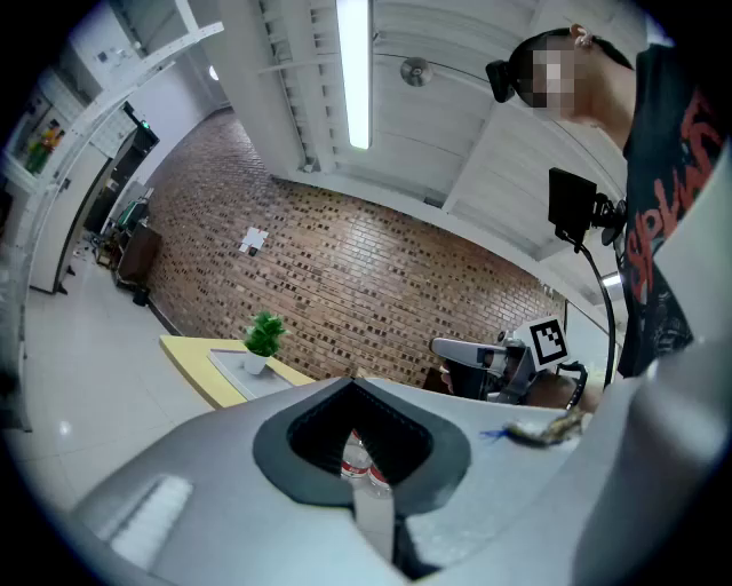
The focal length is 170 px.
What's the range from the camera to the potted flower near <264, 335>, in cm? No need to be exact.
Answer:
70
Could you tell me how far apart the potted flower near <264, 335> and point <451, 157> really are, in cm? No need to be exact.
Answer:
227
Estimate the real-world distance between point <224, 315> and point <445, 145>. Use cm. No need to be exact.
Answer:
301
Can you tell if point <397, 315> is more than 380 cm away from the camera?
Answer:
no
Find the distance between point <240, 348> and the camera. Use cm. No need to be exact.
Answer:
90
